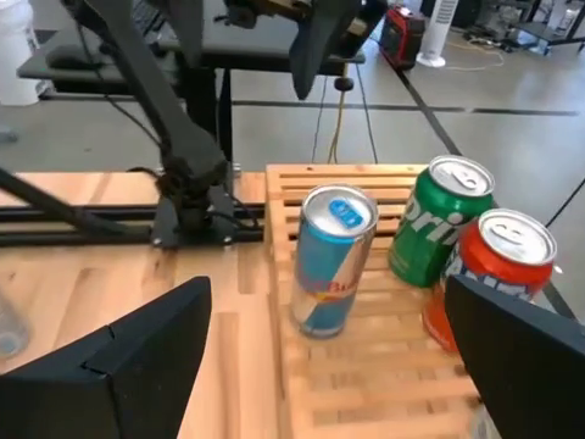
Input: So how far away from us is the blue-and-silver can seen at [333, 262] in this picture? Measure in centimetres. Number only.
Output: 26.7
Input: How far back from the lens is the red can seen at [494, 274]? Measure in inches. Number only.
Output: 10.5
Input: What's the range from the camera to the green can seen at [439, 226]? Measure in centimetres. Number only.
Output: 32.5
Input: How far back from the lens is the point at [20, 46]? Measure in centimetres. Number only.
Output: 221.4
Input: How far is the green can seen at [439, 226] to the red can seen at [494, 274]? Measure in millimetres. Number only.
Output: 68
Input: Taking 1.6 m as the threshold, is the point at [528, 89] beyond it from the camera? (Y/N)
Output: Y
